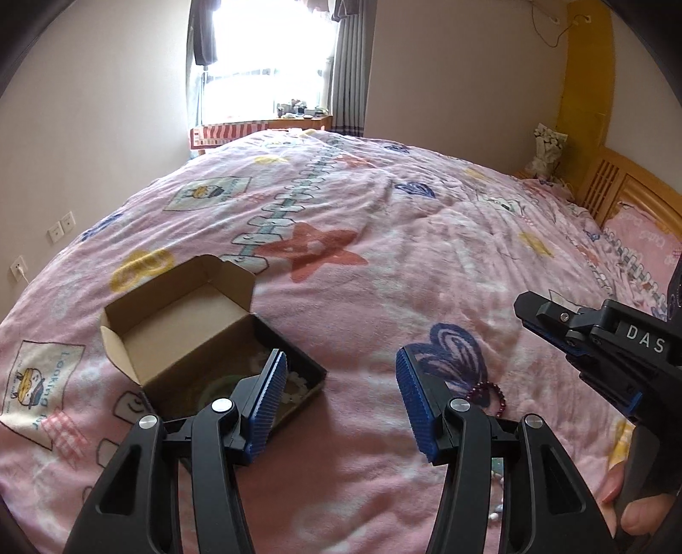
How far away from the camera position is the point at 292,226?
0.446 m

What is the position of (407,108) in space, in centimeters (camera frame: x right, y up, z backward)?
(47.7, 129.6, -146.2)

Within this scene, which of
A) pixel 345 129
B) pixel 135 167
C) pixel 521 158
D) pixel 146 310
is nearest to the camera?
pixel 146 310

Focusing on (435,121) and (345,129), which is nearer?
(435,121)

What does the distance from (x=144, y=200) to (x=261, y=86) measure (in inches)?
93.84

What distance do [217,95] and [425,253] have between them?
2989 mm

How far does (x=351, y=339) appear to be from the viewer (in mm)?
291

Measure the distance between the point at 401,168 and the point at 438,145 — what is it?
1.094m

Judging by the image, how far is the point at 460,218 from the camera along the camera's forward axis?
1.895 ft

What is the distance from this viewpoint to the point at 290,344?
0.245m

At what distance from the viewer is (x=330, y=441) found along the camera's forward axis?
0.696 feet

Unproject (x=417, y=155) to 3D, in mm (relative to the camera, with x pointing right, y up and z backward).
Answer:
(359, 632, -1047)

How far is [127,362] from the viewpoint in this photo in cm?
18.7

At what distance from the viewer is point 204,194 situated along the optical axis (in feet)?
1.773

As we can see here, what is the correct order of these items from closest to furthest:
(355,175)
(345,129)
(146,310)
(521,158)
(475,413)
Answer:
(475,413) < (146,310) < (355,175) < (521,158) < (345,129)

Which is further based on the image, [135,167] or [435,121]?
[435,121]

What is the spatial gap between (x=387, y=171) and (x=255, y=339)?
738mm

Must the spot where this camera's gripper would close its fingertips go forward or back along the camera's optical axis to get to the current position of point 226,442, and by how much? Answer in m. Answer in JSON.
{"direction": "back", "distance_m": 0.067}

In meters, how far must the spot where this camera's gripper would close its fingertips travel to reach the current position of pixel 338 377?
0.140

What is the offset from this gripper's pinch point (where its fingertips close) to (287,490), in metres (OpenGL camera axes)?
(-0.043, -0.132, -0.042)

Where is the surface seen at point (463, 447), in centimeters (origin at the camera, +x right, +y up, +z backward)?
(3.4, -4.2, -5.7)

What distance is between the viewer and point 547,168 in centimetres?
122.9

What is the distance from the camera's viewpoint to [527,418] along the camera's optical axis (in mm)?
62

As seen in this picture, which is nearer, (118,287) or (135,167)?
(118,287)

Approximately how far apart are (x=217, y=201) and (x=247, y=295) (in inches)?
14.45

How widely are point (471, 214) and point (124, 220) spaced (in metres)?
0.860

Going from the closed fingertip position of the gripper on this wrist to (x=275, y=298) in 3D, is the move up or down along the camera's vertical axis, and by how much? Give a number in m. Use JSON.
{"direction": "up", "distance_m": 0.029}
